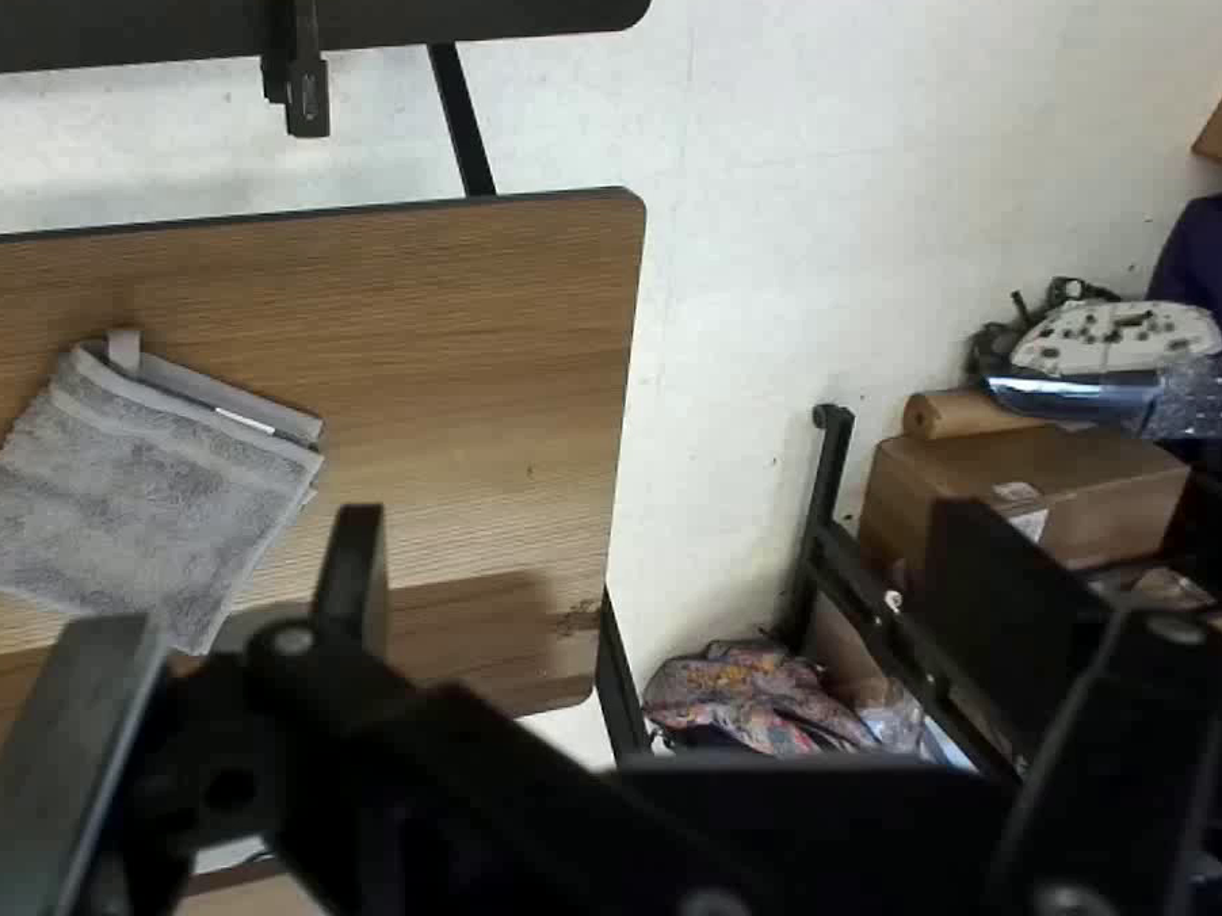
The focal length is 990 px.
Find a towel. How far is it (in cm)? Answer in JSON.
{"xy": [157, 466], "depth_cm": 60.6}
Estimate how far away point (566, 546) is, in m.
0.745
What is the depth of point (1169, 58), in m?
1.473
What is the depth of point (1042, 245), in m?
1.594
